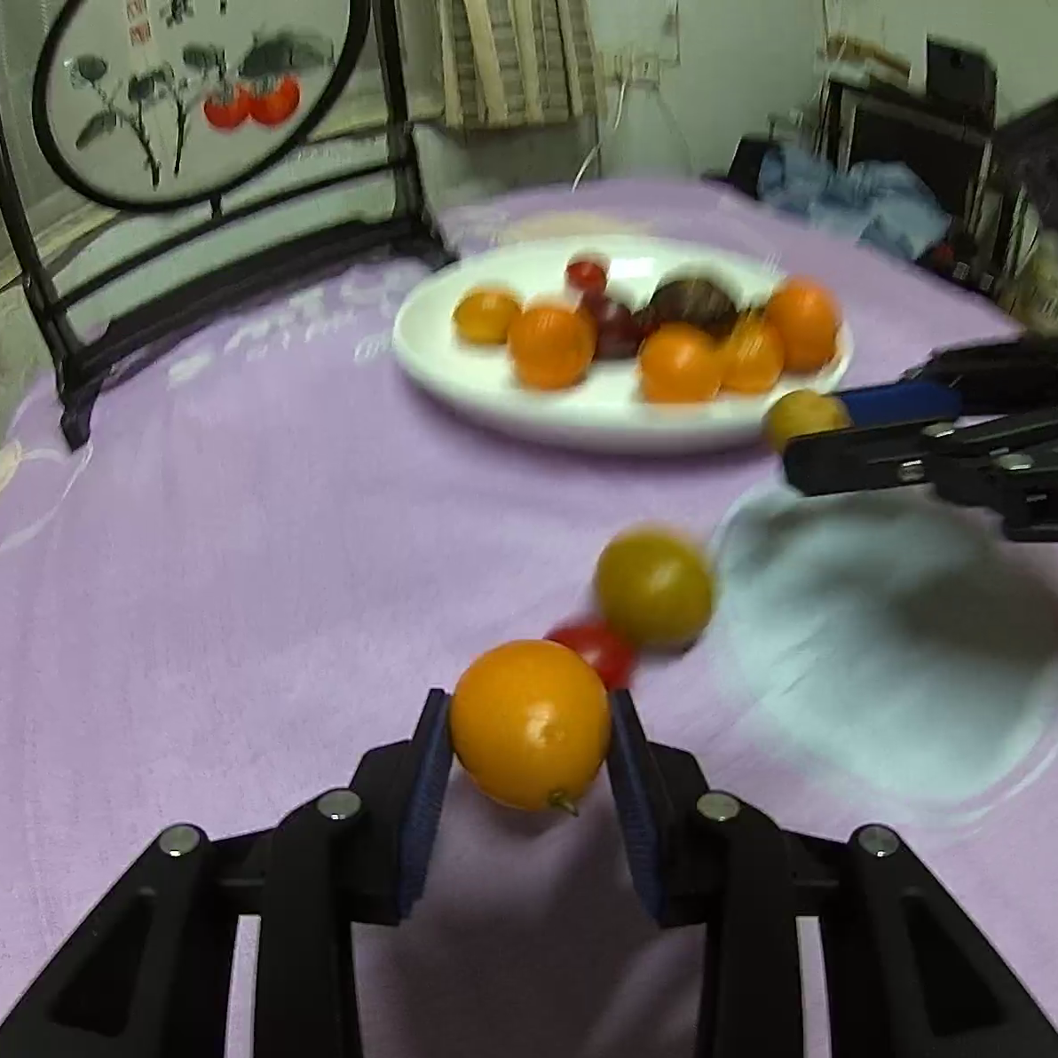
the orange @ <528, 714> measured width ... 3.3 cm
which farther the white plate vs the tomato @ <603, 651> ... The white plate
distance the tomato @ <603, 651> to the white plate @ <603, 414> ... 9.3 cm
